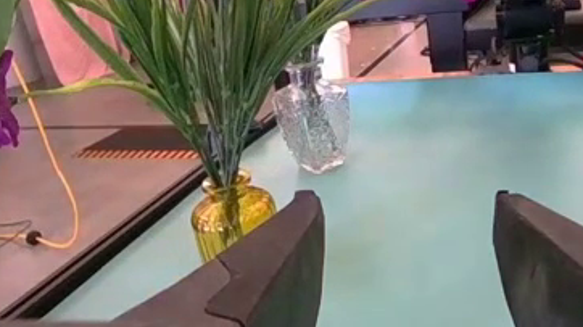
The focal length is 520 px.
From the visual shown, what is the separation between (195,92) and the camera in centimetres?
34.0

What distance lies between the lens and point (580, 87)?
679 millimetres

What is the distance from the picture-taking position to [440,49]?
1.062m

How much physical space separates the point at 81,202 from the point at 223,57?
115.24 inches

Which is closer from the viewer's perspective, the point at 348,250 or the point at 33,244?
the point at 348,250

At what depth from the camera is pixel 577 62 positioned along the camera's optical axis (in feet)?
2.363

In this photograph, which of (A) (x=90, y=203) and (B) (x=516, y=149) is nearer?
(B) (x=516, y=149)

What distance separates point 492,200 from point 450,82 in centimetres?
39.6

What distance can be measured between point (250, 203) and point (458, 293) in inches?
6.37

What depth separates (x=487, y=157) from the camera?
0.549 metres

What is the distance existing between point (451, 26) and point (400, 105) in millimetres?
370

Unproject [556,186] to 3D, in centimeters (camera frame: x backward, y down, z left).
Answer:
(-46.6, 2.2, -25.0)

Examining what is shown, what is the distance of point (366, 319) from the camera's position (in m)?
0.366

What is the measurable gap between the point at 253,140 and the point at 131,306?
1.127ft

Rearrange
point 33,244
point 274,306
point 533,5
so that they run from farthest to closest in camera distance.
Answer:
point 33,244 > point 533,5 > point 274,306

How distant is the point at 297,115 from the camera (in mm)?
582

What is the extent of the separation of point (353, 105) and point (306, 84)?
0.242 metres

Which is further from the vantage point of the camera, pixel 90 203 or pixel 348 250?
pixel 90 203

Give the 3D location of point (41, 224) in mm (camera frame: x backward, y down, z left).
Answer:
(-2876, 303, 1258)

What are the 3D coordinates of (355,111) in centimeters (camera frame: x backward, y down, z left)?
(-77.3, -7.7, -9.7)

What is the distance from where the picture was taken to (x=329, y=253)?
0.452 m

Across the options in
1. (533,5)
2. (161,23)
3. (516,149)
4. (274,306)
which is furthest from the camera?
(533,5)

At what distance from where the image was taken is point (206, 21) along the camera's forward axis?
0.325 metres
